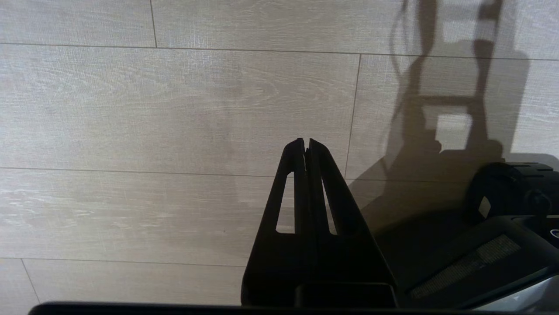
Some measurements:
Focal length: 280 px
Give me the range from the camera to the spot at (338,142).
That's 449 mm.
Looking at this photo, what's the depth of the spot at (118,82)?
419 mm from the camera.
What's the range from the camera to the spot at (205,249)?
It's 539 mm away.
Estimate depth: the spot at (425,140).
Approximately 445 mm.
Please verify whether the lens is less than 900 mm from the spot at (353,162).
yep
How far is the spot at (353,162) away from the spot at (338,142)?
My estimate is 43 mm.
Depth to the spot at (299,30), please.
Estimated at 386 mm.
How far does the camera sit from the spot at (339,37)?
About 389 mm.
